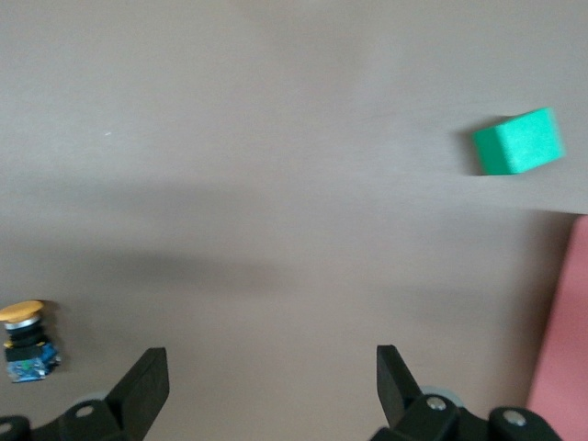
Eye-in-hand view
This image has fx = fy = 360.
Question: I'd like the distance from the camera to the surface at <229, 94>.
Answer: 14.2 in

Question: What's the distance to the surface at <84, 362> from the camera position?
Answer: 15.5 in

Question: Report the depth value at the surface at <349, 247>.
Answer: 15.1 in

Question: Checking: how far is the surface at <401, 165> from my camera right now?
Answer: 14.7 in

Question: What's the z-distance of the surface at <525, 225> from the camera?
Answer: 15.1 in

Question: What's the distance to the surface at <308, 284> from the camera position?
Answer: 15.3 in

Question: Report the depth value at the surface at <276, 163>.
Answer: 14.6 in

